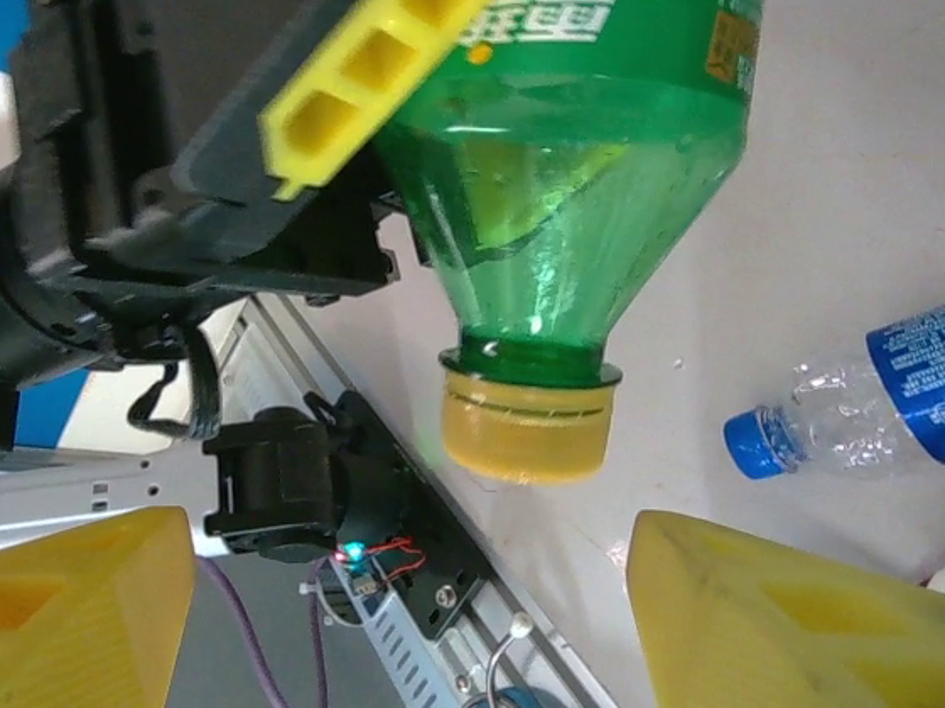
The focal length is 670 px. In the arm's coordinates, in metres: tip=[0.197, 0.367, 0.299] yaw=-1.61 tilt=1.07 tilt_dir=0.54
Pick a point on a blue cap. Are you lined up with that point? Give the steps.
Blue cap: pixel (758, 444)
Going straight down, the gripper lands at: (876, 552)
Error right in the image ≈ -0.029 m
Error up in the image ≈ 0.046 m
Image right, in the arm's axes = (cos(yaw), sin(yaw)) = (cos(-1.61), sin(-1.61)) = (-0.039, -0.999)
Image up, in the arm's axes = (-sin(yaw), cos(yaw)) = (0.999, -0.039)
Move = error right * image right + error up * image up = -0.029 * (-0.039, -0.999) + 0.046 * (0.999, -0.039) = (0.047, 0.027) m
New position = tip + move = (0.197, 0.367) + (0.047, 0.027) = (0.244, 0.394) m
Distance to move = sqrt(0.047^2 + 0.027^2) = 0.054 m
Lined up (within 0.02 m)? 0.054 >= 0.02, so no
